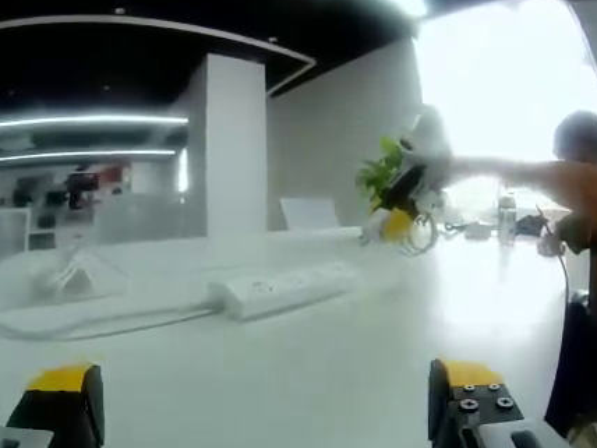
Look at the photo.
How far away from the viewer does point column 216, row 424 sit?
0.13 metres.
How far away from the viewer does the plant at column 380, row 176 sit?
1.01 metres.
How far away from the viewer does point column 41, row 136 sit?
2.85 metres.
